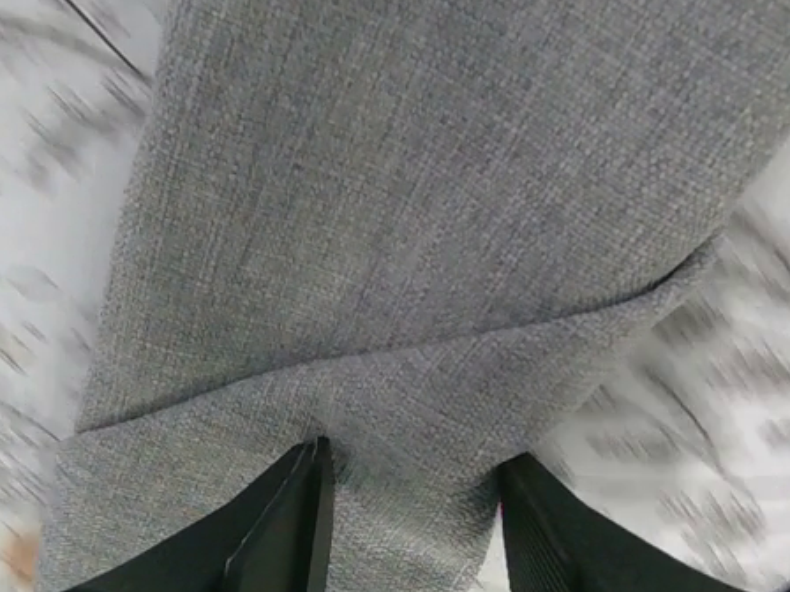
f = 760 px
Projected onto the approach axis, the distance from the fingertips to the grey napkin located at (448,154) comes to 0.9 in.
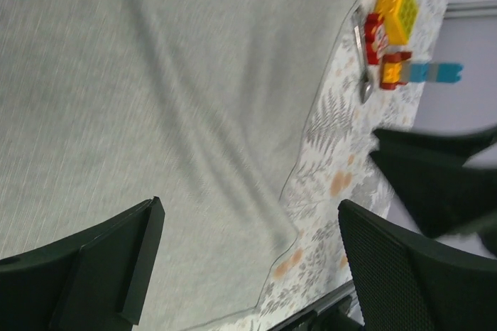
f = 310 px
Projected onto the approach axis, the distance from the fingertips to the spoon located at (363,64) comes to 13.8 in.
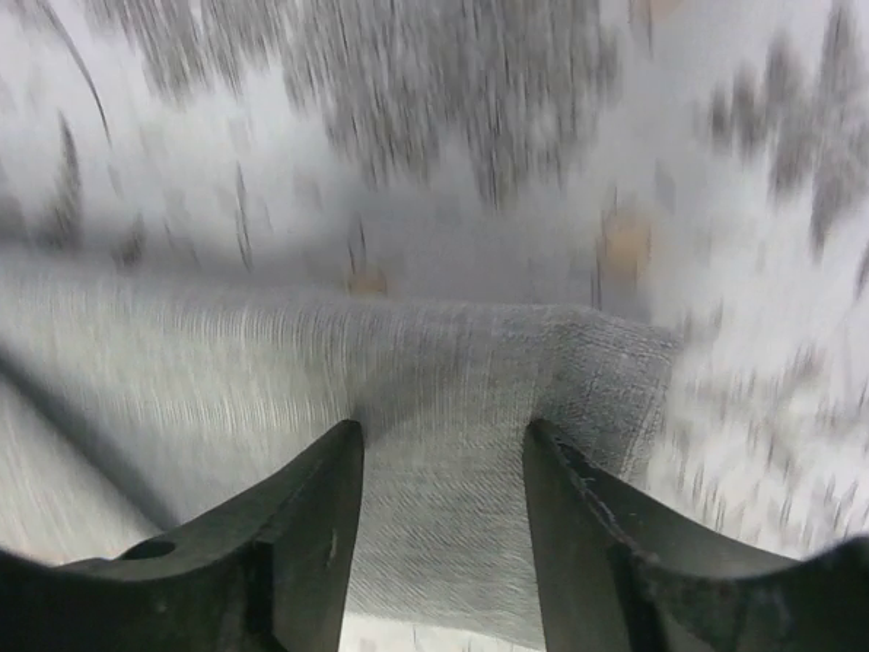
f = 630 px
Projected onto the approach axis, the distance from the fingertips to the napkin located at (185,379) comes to 0.5 in.
